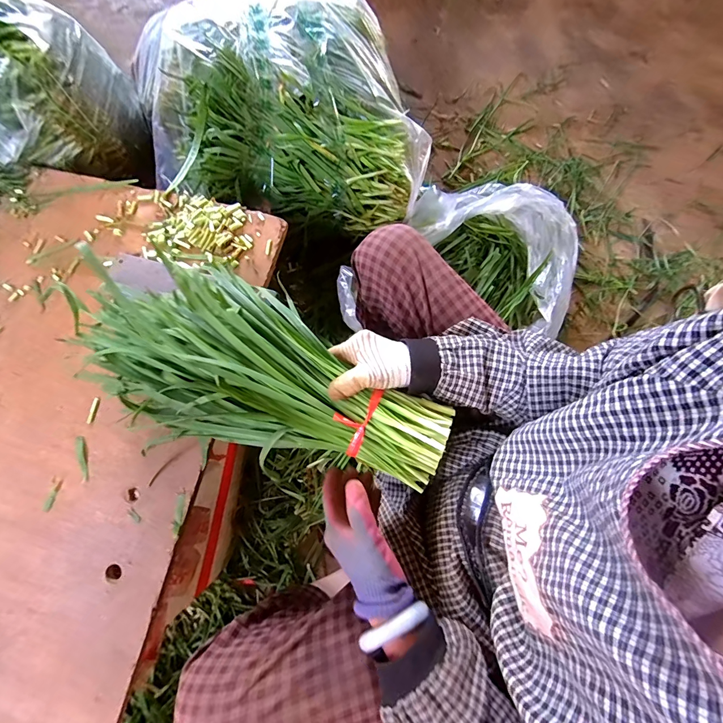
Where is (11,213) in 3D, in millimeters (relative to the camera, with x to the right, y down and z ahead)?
(-592, -250, 587)

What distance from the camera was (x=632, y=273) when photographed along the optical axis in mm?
895

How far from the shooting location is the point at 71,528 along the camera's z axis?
464 millimetres

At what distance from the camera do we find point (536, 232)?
2.725 feet

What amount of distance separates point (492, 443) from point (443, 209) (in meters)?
0.584

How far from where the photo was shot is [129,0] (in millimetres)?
1210

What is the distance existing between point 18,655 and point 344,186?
0.869m

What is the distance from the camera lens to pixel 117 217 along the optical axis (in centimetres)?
56.5

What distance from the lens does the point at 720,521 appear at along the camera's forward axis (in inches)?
6.58

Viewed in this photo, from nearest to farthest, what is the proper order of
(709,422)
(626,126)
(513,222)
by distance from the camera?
(709,422)
(513,222)
(626,126)

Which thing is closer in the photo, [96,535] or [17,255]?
[96,535]

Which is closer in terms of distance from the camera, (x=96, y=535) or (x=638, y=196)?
(x=96, y=535)

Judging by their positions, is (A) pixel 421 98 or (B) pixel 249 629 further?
(A) pixel 421 98

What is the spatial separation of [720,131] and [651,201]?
33.4 cm

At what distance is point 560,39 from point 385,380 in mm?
1460

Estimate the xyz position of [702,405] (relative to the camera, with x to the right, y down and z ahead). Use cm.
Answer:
(19.8, 2.5, 20.1)

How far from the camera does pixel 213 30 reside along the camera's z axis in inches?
26.14

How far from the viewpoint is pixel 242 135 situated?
67.2 cm

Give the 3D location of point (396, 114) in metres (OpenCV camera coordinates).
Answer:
(0.072, -0.512, 0.718)

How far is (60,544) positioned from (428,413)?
516 millimetres

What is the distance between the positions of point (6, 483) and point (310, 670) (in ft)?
1.584

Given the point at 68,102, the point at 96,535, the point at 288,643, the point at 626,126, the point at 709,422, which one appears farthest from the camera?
the point at 626,126

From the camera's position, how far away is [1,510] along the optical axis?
18.72 inches
